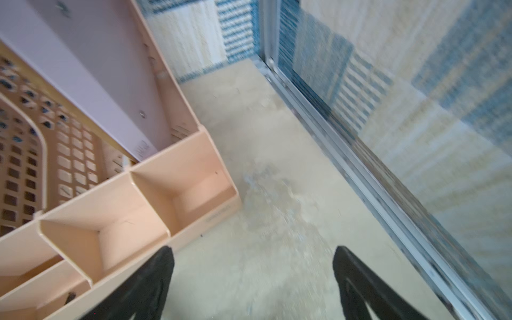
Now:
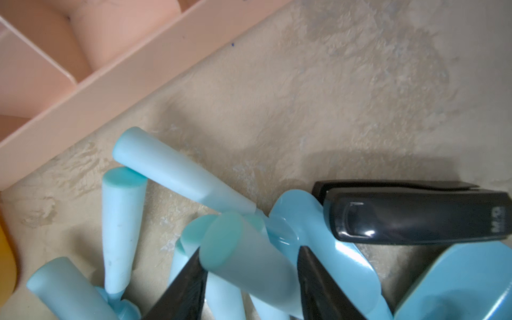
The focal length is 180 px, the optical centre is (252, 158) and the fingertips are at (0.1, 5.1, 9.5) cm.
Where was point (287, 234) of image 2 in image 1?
out of view
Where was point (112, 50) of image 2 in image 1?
[122, 253]
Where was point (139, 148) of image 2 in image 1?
out of view
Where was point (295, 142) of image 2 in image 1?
[244, 309]
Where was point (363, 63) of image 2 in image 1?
[283, 244]
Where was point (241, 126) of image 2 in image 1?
[205, 297]
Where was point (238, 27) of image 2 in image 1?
[205, 228]
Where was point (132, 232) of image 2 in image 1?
out of view
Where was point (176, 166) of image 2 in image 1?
out of view
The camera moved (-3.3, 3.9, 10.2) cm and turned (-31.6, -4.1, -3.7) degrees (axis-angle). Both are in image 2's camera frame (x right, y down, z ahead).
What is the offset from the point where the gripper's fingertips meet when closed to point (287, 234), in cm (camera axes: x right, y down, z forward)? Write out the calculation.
In image 1: out of view, so can't triangulate
Depth by eye ≈ 13.1 cm
Right of the camera ≈ 2.5 cm
Down from the camera ≈ 5.1 cm
From the fingertips = (right, down, depth) − fingertips = (2.5, 5.1, 13.1) − (0.1, 5.1, 9.5) = (2.4, 0.0, 3.6) cm
Between the fingers? no
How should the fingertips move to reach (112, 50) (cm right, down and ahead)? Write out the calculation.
In image 1: (122, 253)
Lens distortion: small, but non-square pixels can throw off triangulation
Depth by eye ≈ 12.7 cm
Right of the camera ≈ -9.9 cm
Down from the camera ≈ -7.2 cm
From the fingertips = (right, down, depth) − fingertips = (-9.9, -7.2, 12.7) − (0.1, 5.1, 9.5) = (-10.0, -12.3, 3.2) cm
Between the fingers? no
